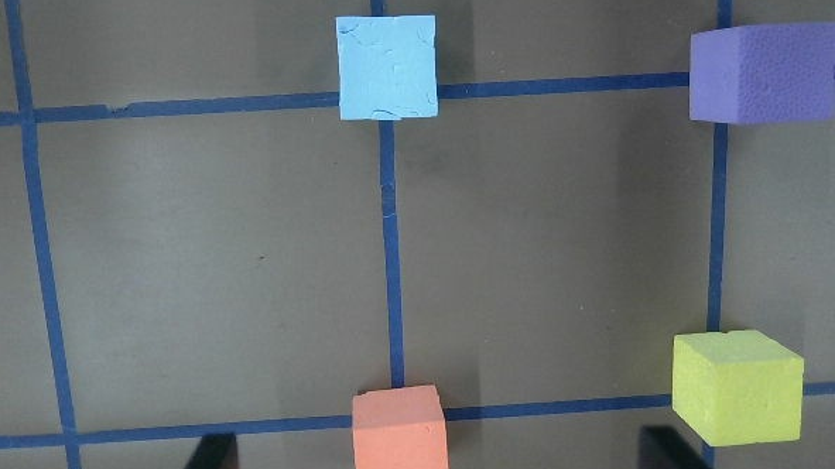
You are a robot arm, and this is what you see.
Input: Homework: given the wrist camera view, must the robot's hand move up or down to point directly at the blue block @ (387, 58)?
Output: up
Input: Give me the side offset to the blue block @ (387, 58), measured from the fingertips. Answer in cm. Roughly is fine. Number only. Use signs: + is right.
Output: -1
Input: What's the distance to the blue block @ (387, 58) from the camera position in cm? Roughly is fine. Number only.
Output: 39
